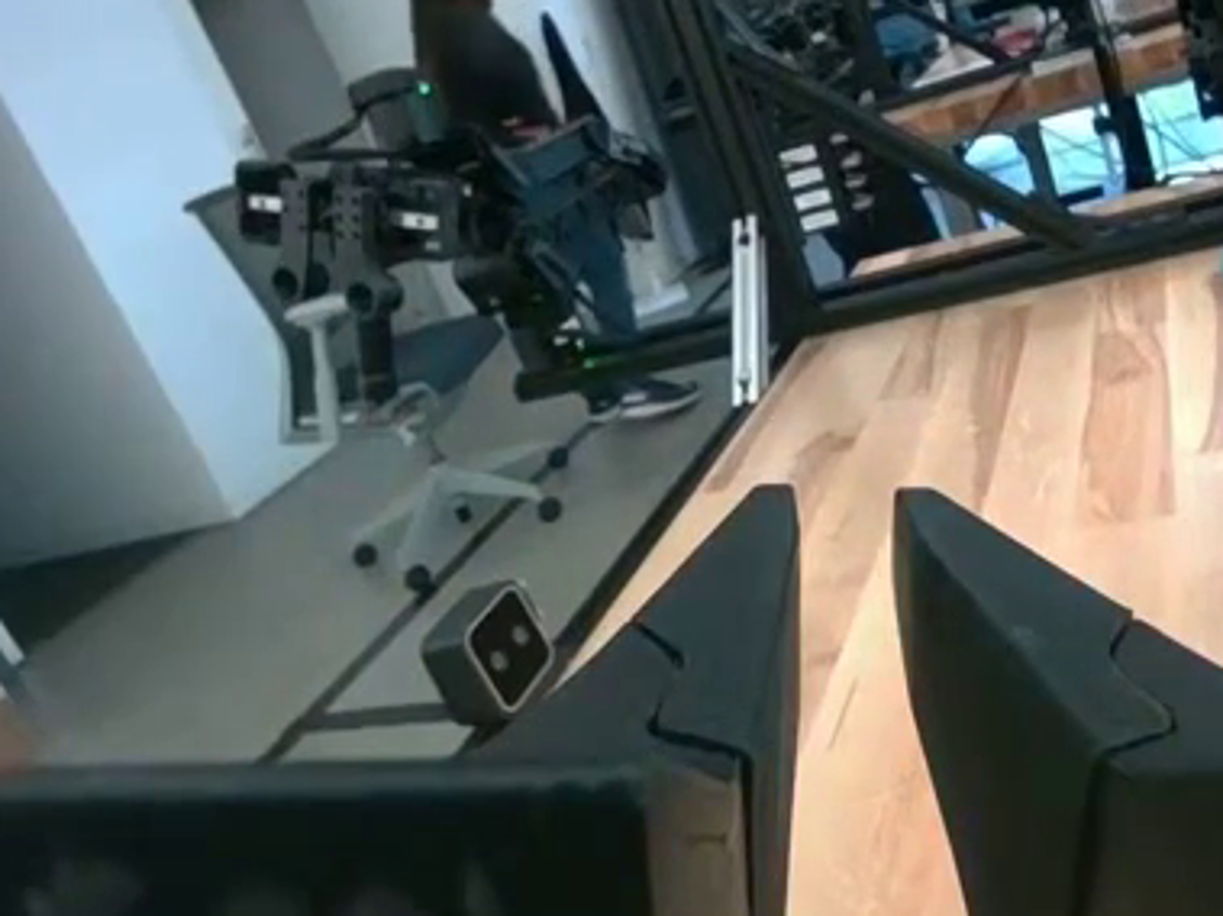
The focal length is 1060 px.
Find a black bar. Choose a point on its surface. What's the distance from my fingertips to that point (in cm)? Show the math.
Where the fingertips would meet: at (874, 533), depth ~ 10.9 cm
Black bar: at (808, 98), depth ~ 76.5 cm
Ahead = object depth - fingertip depth = 76.5 - 10.9 = 65.6 cm
Right of the fingertips ~ 1.6 cm
Down from the fingertips ~ -20.3 cm
Total distance = sqrt(ahead**2 + right**2 + down**2) = sqrt(65.6**2 + 1.6**2 + (-20.3)**2) = 68.7 cm
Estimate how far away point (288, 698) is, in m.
2.49
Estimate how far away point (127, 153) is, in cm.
379.9
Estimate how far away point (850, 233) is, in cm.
199.7
